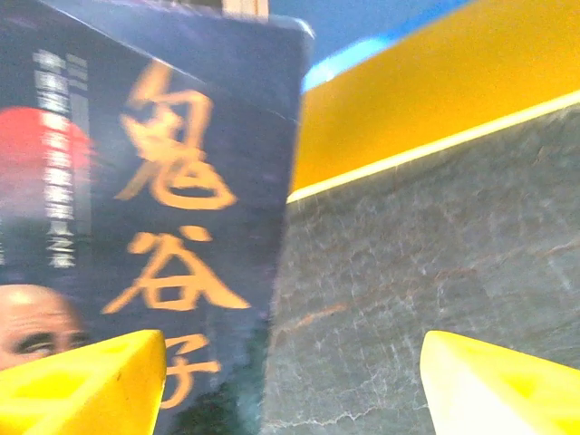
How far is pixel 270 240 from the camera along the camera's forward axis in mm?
126

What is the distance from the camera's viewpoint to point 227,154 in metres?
0.116

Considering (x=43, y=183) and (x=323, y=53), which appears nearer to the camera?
(x=43, y=183)

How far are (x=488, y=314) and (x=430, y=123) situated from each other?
156mm

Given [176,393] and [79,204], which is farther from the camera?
[176,393]

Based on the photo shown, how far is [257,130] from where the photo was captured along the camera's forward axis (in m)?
0.113

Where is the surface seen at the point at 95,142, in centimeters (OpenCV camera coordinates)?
(-6.2, -2.3, 11.0)

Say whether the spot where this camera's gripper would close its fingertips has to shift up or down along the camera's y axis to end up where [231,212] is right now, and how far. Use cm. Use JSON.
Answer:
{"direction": "up", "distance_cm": 3.6}

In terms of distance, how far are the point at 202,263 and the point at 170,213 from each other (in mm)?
21

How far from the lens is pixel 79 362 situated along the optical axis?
0.235ft

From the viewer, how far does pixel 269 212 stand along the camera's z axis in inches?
4.82

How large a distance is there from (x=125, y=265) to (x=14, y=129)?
0.053m

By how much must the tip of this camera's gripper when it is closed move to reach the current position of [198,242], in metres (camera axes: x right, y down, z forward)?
(-0.033, -0.025, 0.030)

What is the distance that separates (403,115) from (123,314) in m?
0.275

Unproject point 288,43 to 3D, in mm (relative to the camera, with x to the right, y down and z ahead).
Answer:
(-1, -50, 104)

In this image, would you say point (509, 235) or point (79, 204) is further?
point (509, 235)

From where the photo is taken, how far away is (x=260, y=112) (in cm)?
11.1

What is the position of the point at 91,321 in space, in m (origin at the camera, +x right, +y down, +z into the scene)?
(-0.071, 0.038, 0.124)

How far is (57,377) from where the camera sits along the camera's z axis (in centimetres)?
7.0

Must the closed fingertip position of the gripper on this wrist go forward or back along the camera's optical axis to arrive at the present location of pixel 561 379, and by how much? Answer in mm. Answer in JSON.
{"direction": "back", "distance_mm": 27}

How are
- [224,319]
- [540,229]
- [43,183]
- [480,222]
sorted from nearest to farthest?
[43,183] < [224,319] < [540,229] < [480,222]

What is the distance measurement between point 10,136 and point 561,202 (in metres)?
0.297

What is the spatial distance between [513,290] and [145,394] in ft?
0.793

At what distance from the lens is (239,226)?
0.123 m

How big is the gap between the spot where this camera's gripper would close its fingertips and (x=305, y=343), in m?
0.242

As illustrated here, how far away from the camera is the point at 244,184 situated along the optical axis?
4.68 inches

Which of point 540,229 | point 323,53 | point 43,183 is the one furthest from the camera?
point 540,229
